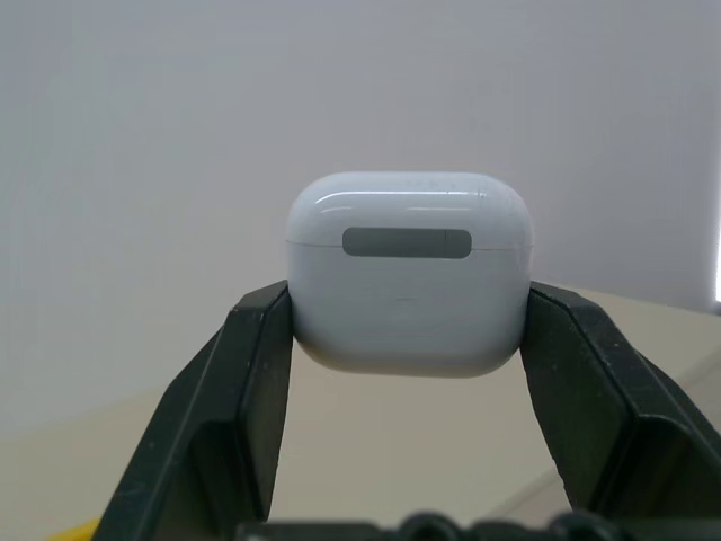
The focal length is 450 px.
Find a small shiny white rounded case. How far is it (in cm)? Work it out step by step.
Position in the image: (409, 264)
Edge pixels: (287, 274), (528, 274)
Span in pixels = 528 - 287 = 241 px
Actual span ≈ 4.7 cm
Depth = focal length × actual span / span in pixels = 450 × 4.7 / 241 = 8.8 cm
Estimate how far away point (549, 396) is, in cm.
7.9
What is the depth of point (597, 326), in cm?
7.1
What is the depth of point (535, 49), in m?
0.78
